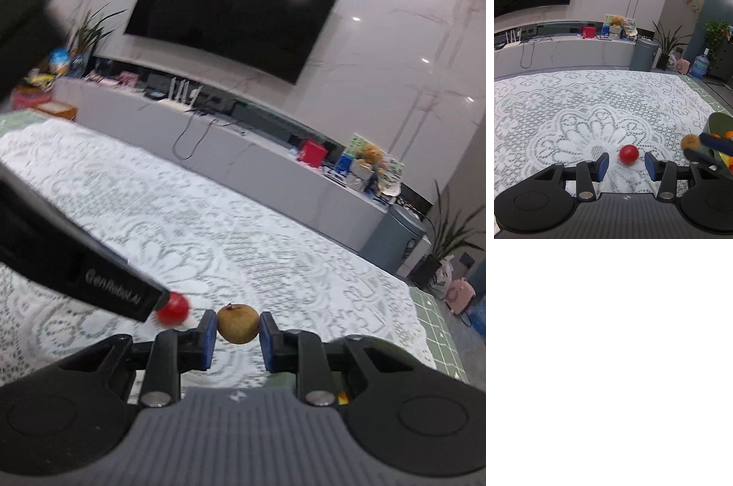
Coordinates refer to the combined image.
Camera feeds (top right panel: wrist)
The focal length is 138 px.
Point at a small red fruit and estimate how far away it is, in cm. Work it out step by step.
Location: (628, 154)
Endpoints: (621, 162), (636, 147)
Apparent span = √((636 − 621)² + (162 − 147)²) = 21 px
True span ≈ 3.3 cm
Distance = focal length × true span / apparent span = 138 × 3.3 / 21 = 21.7 cm
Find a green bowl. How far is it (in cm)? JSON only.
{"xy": [723, 125], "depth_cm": 26.9}
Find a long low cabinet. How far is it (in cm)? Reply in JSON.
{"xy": [562, 49], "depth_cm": 112.5}
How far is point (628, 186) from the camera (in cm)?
18.7
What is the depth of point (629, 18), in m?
1.351
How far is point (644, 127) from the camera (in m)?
0.287
